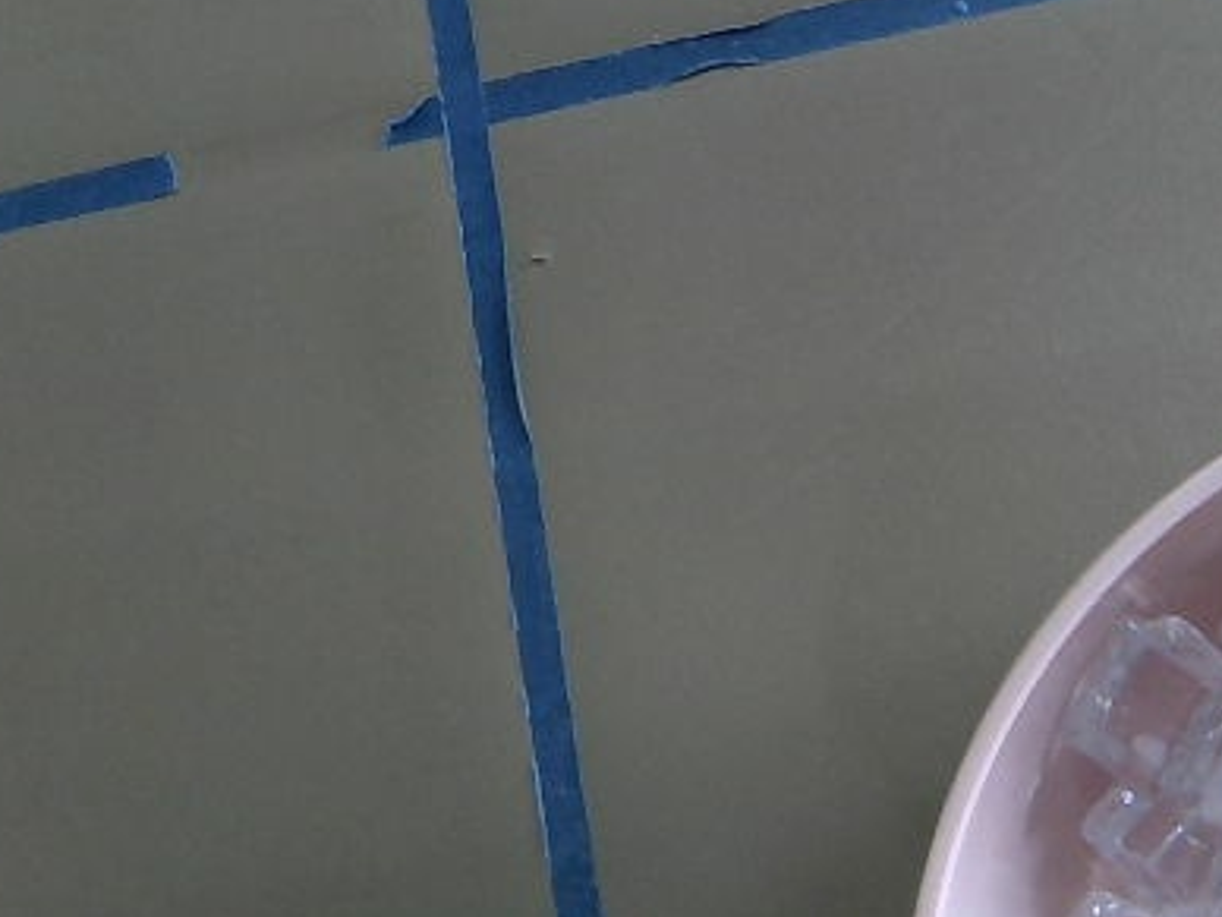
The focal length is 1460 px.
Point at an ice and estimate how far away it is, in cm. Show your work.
Position in the image: (1154, 707)
Opposite edges: (1119, 776), (1192, 629)
Size in pixels = sqrt((1192 - 1119)^2 + (776 - 629)^2) = 164 px
Real size: about 2.9 cm
Depth = focal length * real size / size in pixels = 1460 * 2.9 / 164 = 25.8 cm
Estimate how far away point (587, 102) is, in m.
0.328
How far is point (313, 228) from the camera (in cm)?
33.5
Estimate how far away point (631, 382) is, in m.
0.319
